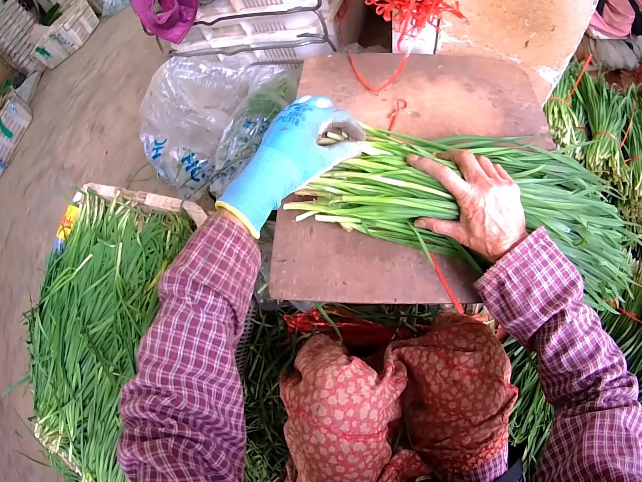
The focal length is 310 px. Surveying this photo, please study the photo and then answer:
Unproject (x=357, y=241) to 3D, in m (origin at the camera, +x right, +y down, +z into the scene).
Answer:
(0.046, 0.001, 0.390)

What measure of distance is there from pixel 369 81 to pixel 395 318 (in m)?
0.50

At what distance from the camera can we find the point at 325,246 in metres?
0.39

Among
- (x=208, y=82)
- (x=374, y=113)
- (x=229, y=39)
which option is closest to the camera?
(x=374, y=113)

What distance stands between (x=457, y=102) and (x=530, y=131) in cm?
12.8

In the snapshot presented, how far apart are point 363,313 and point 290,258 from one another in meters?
0.33

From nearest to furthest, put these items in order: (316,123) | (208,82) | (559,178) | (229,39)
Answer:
(316,123) → (559,178) → (229,39) → (208,82)

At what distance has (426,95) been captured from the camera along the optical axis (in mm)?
440

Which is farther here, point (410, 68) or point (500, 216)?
point (410, 68)

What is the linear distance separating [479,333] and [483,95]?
14.93 inches

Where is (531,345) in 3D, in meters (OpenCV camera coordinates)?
(0.244, 0.124, 0.288)

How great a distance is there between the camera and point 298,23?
0.56 metres

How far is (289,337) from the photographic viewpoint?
69.2cm

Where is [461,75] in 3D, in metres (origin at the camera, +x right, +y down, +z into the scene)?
(0.237, -0.287, 0.440)

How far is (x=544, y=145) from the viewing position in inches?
14.82

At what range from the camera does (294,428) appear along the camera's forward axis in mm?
324

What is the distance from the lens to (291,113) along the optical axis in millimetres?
277

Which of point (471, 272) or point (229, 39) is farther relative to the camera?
point (229, 39)

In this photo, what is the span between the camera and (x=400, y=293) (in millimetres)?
361

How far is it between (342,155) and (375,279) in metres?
0.15

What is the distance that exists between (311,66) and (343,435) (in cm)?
56.4

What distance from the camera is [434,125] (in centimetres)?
41.9

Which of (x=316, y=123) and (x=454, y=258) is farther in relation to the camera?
(x=454, y=258)
